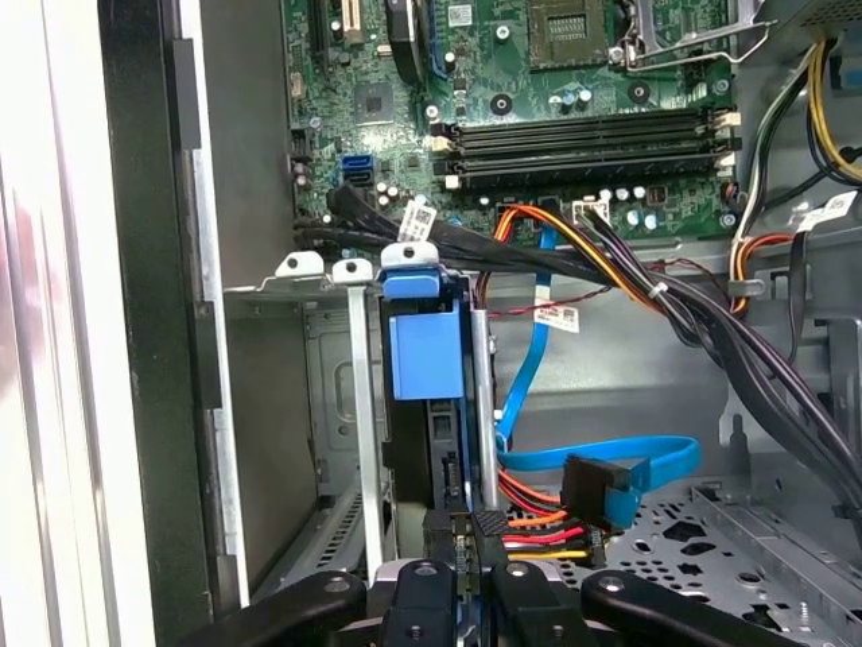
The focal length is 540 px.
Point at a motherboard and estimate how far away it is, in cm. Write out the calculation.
Position in the image: (462, 107)
Edge pixels: (290, 119), (737, 119)
Apparent size = 737 - 290 = 447 px
Real size ≈ 23.9 cm
Distance = focal length · real size / apparent size = 540 · 23.9 / 447 = 28.9 cm
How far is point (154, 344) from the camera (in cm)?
15.1
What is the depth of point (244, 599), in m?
0.160
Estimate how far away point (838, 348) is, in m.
0.229
